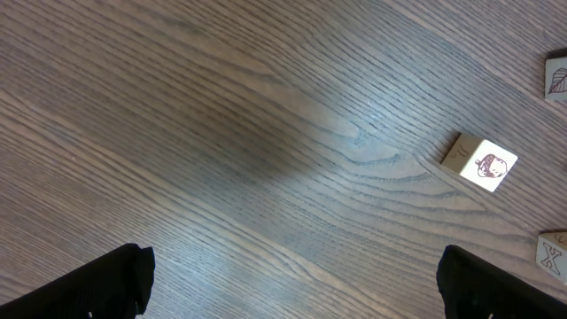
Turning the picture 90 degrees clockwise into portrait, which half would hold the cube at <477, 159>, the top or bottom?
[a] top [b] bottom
b
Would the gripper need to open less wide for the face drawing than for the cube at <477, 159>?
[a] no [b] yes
b
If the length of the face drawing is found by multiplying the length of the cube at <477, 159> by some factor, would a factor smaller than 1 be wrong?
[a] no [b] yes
a
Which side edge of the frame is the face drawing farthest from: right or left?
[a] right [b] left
b
